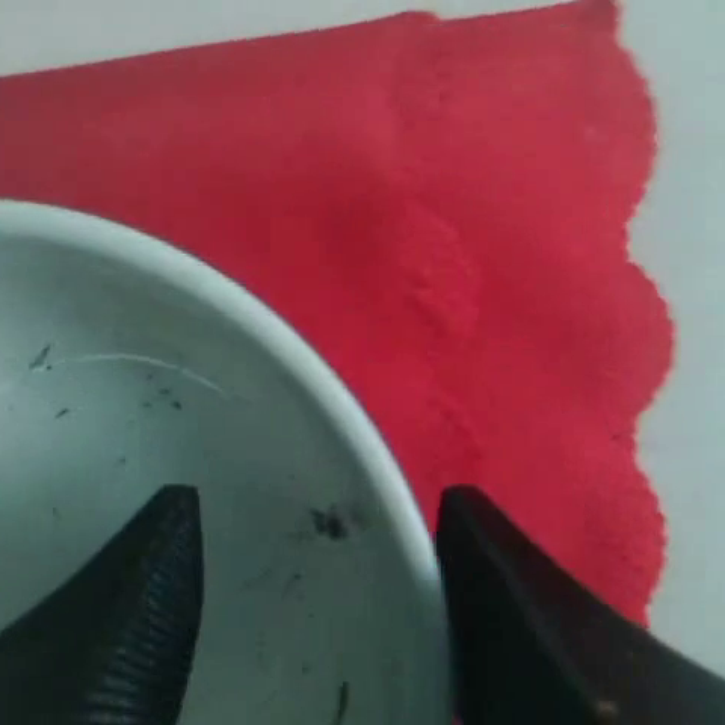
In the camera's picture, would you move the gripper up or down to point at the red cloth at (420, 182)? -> Up.
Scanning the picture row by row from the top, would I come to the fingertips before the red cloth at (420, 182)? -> No.
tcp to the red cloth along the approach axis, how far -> ~40 mm.
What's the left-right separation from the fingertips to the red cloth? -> 19 mm right.
